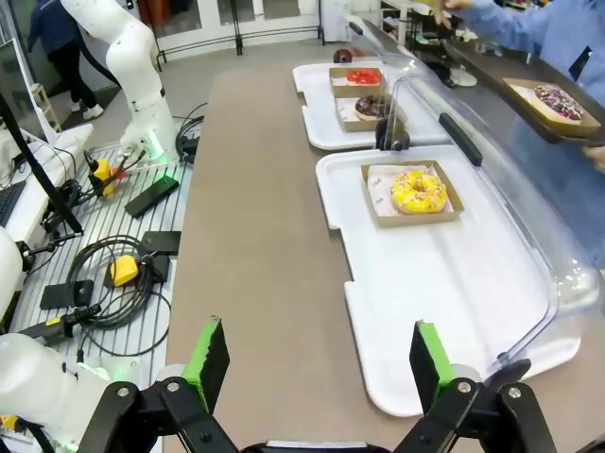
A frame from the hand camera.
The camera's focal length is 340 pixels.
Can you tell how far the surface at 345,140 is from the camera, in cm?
about 68.4 centimetres
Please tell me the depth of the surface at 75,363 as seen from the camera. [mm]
about 412 millimetres
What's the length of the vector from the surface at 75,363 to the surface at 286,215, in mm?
about 417 millimetres
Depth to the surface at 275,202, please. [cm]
about 58.2 centimetres
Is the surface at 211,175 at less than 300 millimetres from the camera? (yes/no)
no
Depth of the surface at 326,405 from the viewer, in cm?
about 35.2 centimetres
